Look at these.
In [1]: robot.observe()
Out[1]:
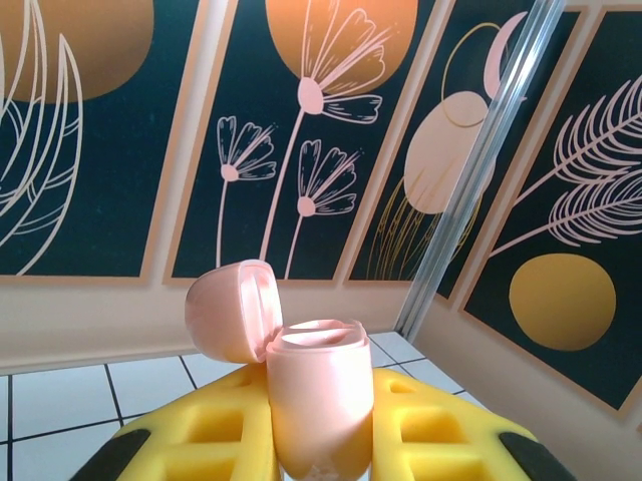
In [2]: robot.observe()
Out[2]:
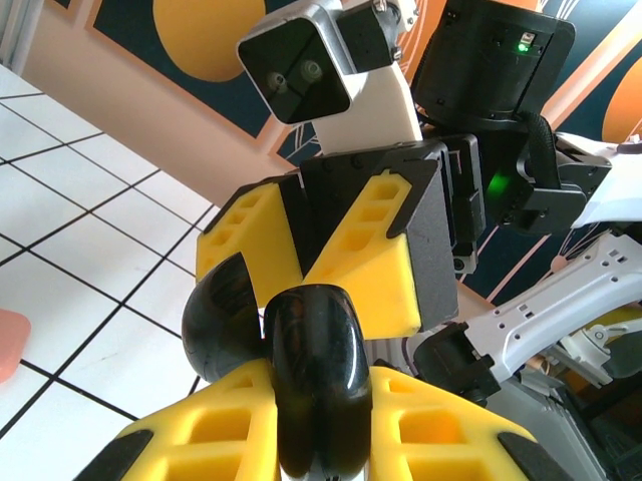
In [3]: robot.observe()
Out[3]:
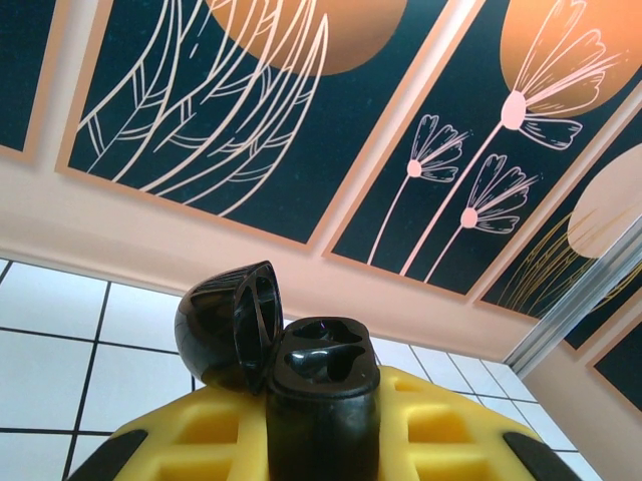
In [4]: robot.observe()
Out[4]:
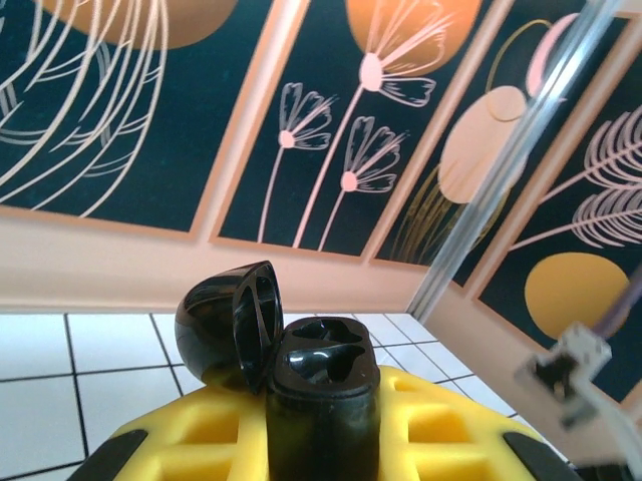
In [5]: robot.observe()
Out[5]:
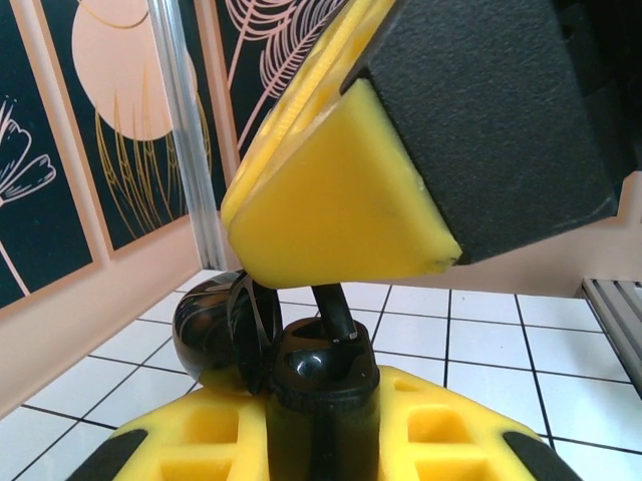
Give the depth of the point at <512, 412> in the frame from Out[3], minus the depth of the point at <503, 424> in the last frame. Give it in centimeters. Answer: 63.4
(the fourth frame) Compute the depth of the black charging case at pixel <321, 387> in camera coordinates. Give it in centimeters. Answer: 6.3
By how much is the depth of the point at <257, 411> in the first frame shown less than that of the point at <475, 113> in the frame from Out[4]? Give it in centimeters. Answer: 68.0
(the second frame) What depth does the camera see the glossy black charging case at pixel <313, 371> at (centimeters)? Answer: 7.0
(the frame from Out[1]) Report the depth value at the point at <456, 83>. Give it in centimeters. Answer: 72.6
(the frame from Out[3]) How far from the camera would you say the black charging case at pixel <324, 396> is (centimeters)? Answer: 6.2
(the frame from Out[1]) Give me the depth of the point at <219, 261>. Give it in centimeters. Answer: 59.5
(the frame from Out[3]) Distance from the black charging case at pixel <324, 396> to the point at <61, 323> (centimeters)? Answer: 43.2
